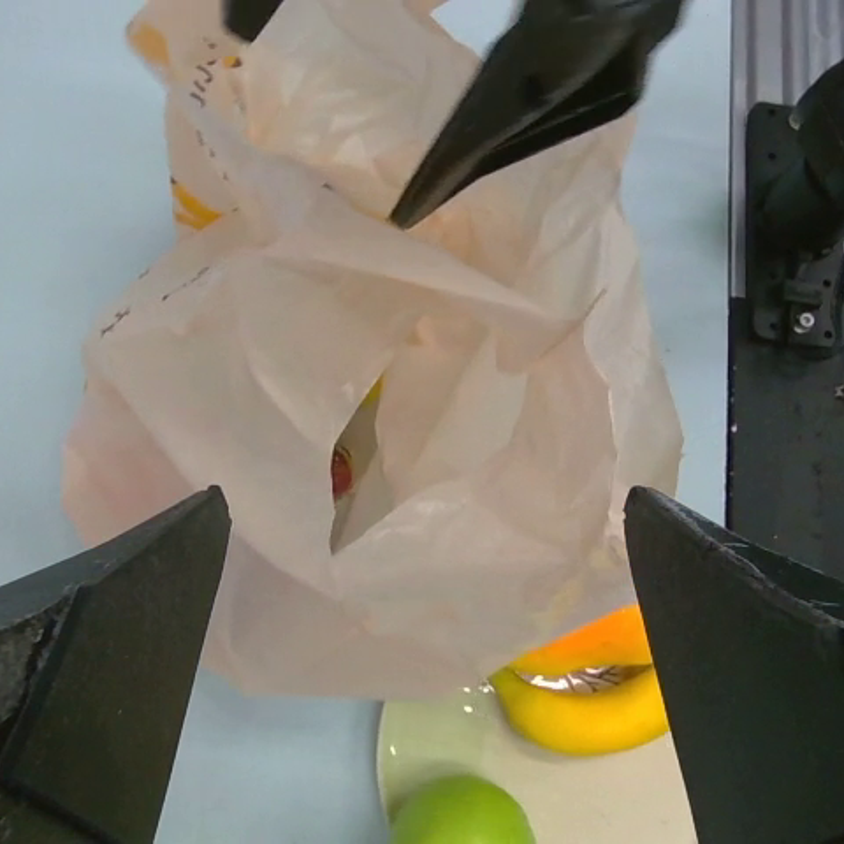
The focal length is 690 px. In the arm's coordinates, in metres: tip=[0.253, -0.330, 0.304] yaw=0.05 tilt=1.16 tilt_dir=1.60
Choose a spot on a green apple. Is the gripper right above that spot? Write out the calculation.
Green apple: pixel (461, 816)
Spot straight below the gripper: (413, 574)
Error right in the picture ≈ 0.023 m
Error up in the picture ≈ -0.122 m
Picture right, in the arm's axes = (cos(yaw), sin(yaw)) = (cos(0.05), sin(0.05)) = (0.999, 0.050)
Picture up, in the arm's axes = (-sin(yaw), cos(yaw)) = (-0.050, 0.999)
Move = error right × picture right + error up × picture up = 0.023 × (0.999, 0.050) + (-0.122) × (-0.050, 0.999) = (0.029, -0.121) m
New position = tip + move = (0.253, -0.330) + (0.029, -0.121) = (0.282, -0.451) m
Length of the move = √(0.029² + (-0.121)²) = 0.124 m
Lined up (within 0.02 m)? 0.124 ≥ 0.02, so no
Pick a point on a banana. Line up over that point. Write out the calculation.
Banana: pixel (567, 727)
Spot straight below the gripper: (413, 574)
Error right in the picture ≈ 0.084 m
Error up in the picture ≈ -0.085 m
Picture right, in the arm's axes = (cos(yaw), sin(yaw)) = (cos(0.05), sin(0.05)) = (0.999, 0.050)
Picture up, in the arm's axes = (-sin(yaw), cos(yaw)) = (-0.050, 0.999)
Move = error right × picture right + error up × picture up = 0.084 × (0.999, 0.050) + (-0.085) × (-0.050, 0.999) = (0.088, -0.081) m
New position = tip + move = (0.253, -0.330) + (0.088, -0.081) = (0.341, -0.411) m
Length of the move = √(0.088² + (-0.081)²) = 0.120 m
Lined up before the move (within 0.02 m)? 0.120 ≥ 0.02, so no
